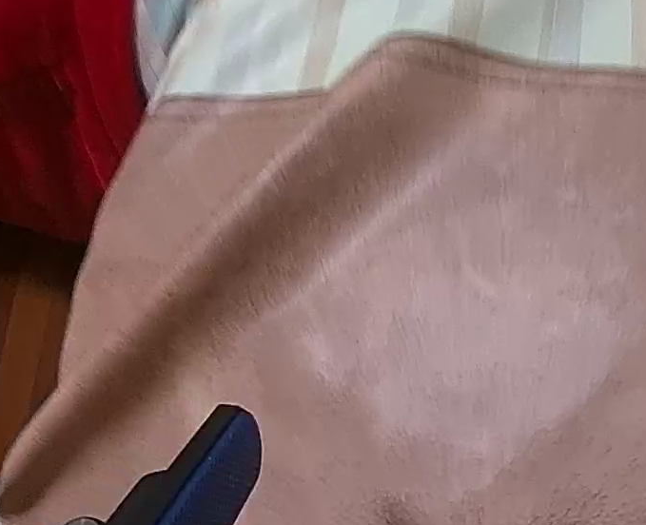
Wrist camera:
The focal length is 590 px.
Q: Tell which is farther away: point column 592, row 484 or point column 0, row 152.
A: point column 0, row 152
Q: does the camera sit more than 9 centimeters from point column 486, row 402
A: yes
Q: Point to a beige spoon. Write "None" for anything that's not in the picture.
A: None
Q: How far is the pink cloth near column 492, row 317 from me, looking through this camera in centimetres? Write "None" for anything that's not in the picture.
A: 18.6
